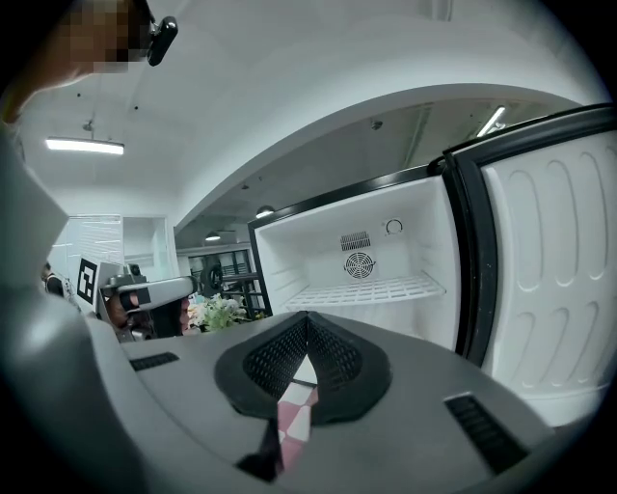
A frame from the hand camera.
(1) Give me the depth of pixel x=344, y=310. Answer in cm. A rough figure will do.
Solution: I'd say 47 centimeters.
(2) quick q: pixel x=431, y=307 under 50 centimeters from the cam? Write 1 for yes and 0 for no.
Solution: 1
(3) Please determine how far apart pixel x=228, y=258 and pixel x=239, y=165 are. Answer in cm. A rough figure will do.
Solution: Around 444 centimeters, point to point.
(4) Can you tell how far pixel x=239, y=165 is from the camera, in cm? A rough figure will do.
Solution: Pixel x=239, y=165 sits about 140 centimeters away.
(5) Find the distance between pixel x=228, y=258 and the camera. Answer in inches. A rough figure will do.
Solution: The depth is 197 inches.
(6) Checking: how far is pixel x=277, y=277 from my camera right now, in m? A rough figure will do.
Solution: Roughly 0.36 meters.
